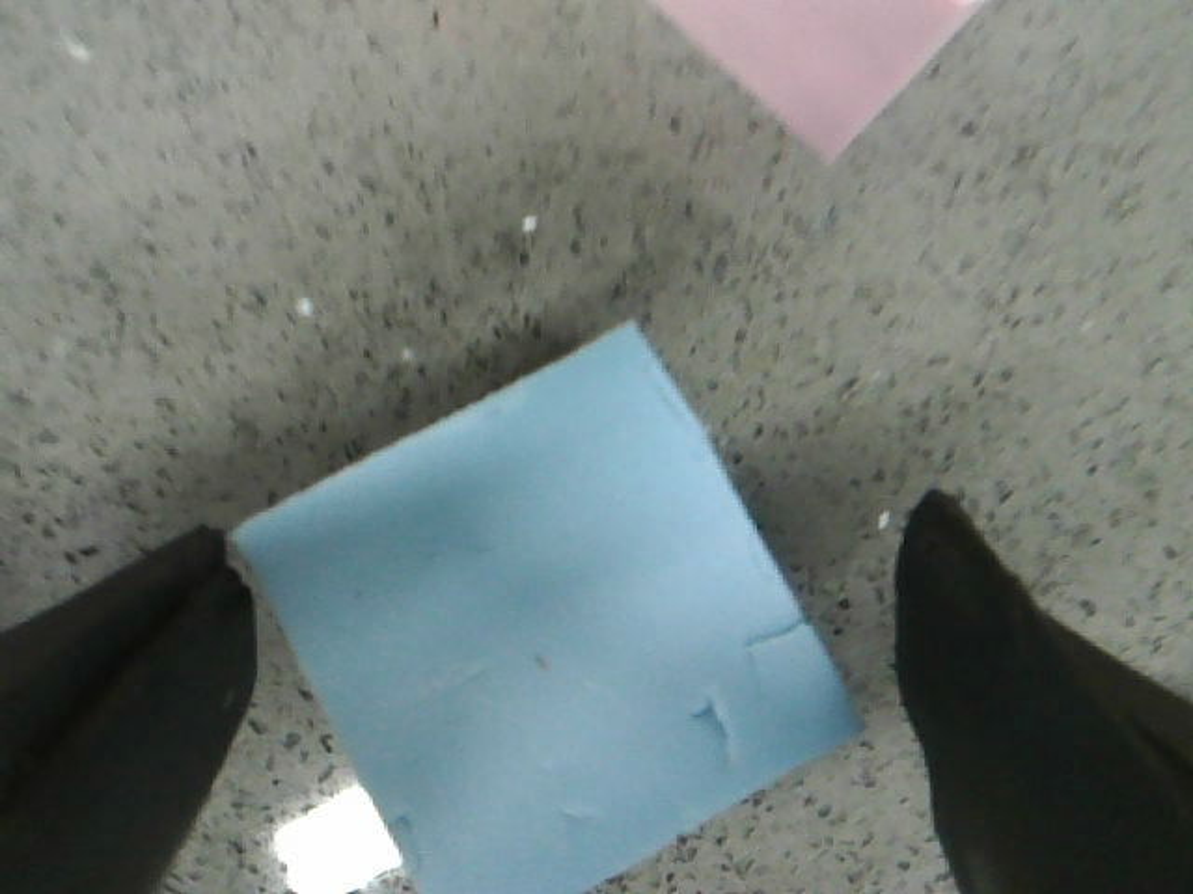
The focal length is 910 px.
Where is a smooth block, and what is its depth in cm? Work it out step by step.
Pixel: (562, 656)
Opposite edges: (439, 424), (661, 846)
Span in pixels = sqrt((661 - 439)^2 + (846 - 424)^2) = 477 px
Physical span ≈ 5.9 cm
Depth = focal length * physical span / span in pixels = 910 * 5.9 / 477 = 11.3 cm
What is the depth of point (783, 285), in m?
0.184
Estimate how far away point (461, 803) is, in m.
0.112
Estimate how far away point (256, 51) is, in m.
0.184
